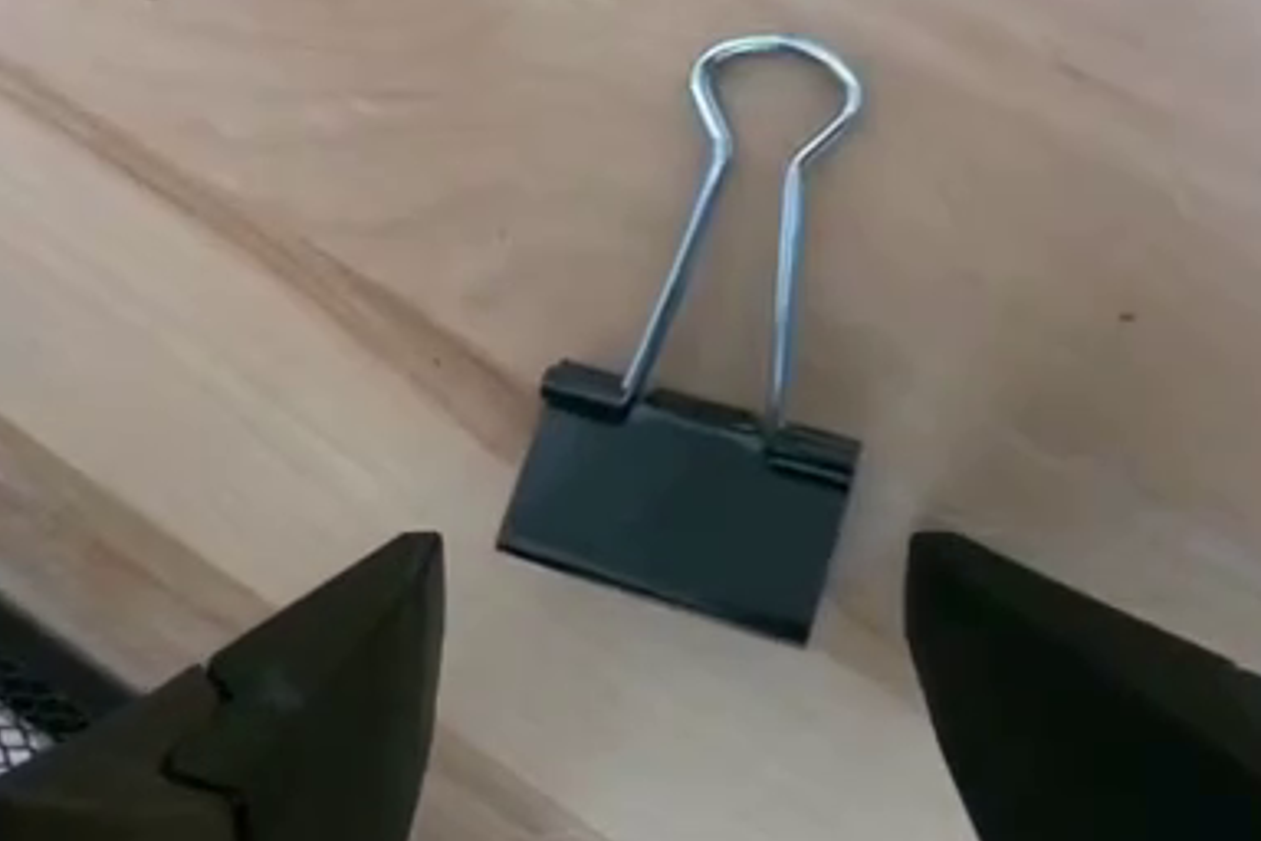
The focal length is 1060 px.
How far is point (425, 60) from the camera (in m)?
0.108
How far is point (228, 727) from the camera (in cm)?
6.5
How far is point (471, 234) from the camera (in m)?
0.110
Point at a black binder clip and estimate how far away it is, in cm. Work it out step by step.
Location: (681, 491)
Edge pixels: (651, 597), (810, 45)
Span in pixels = √((810 - 651)² + (597 - 45)²) = 574 px
Physical span ≈ 5.5 cm
Distance from the camera = focal length · physical span / span in pixels = 1060 · 5.5 / 574 = 10.2 cm
